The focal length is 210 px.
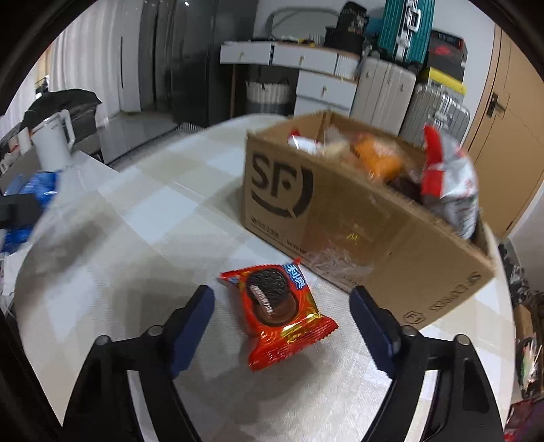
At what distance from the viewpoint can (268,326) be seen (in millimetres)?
137

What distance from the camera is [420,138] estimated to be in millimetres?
1087

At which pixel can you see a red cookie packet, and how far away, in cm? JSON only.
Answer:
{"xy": [279, 312], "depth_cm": 14.4}

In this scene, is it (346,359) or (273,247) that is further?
(273,247)

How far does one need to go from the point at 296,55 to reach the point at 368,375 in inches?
62.50

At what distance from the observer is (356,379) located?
136 mm

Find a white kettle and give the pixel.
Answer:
[54, 143]

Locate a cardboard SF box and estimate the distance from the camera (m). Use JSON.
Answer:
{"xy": [340, 217], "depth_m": 0.149}

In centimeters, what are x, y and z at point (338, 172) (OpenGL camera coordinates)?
(3.7, 4.1, -12.8)

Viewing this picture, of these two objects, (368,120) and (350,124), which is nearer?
(350,124)

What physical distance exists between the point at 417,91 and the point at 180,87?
6.873ft

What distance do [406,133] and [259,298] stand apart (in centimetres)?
151.3

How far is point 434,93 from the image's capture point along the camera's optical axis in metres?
0.82

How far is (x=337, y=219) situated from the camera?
0.15 metres

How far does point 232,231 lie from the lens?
237mm

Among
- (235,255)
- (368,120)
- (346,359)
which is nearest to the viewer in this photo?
(346,359)

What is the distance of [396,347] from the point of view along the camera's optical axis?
0.06m

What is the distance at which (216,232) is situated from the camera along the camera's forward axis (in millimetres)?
233

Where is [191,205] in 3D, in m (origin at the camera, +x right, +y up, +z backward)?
(-0.124, 0.042, -0.267)

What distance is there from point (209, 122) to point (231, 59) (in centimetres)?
69.4
